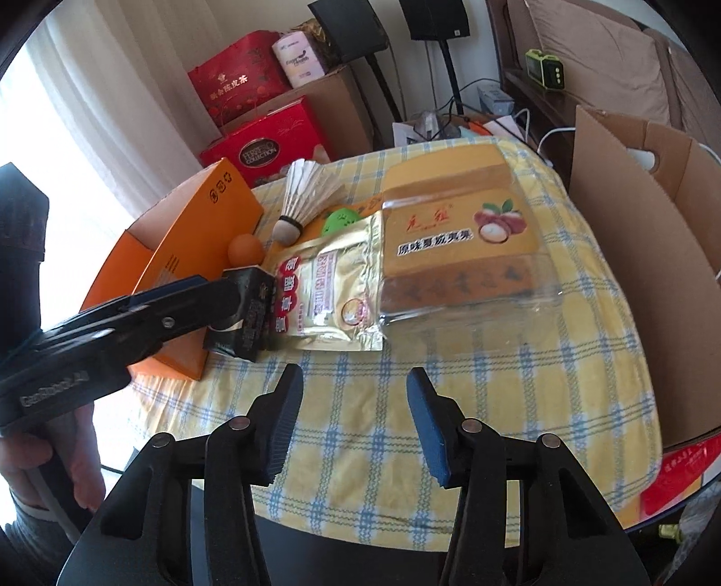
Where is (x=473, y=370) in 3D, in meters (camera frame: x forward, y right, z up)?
(0.148, 0.070, -0.042)

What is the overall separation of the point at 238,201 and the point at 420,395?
0.956 feet

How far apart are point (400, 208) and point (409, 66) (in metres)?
0.943

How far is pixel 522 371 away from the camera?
13.5cm

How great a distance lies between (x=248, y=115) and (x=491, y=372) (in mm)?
779

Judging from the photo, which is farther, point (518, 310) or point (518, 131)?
point (518, 131)

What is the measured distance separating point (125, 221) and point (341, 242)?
19.15 inches

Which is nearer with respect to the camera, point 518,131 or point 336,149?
point 518,131

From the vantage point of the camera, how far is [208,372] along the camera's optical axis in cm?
22.0

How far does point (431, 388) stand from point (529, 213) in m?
0.099

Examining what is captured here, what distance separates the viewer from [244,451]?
6.5 centimetres

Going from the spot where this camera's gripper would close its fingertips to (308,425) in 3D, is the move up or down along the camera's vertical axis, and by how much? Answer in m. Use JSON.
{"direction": "down", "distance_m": 0.044}

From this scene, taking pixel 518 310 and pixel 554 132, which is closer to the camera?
pixel 518 310

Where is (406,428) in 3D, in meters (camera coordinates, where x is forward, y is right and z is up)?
(0.142, 0.030, -0.073)

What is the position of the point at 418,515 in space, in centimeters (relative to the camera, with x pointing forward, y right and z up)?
(10.9, 3.4, -11.3)

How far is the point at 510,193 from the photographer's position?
0.407 feet

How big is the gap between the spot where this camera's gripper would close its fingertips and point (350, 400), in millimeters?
44

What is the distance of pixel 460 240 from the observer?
0.401 ft

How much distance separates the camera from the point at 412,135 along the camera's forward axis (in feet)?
1.937

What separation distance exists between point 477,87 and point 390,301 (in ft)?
3.469

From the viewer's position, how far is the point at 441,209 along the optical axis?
5.40 inches

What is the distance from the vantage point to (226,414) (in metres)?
0.187

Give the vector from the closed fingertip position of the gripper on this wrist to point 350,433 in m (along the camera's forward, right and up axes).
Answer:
(0.022, -0.003, -0.043)

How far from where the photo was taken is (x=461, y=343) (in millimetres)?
160

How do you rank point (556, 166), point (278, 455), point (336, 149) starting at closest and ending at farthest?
point (278, 455)
point (556, 166)
point (336, 149)

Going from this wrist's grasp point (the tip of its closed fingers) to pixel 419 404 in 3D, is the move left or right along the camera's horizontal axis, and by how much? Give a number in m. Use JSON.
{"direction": "right", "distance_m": 0.024}

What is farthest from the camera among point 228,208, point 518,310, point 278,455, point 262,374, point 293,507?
point 228,208
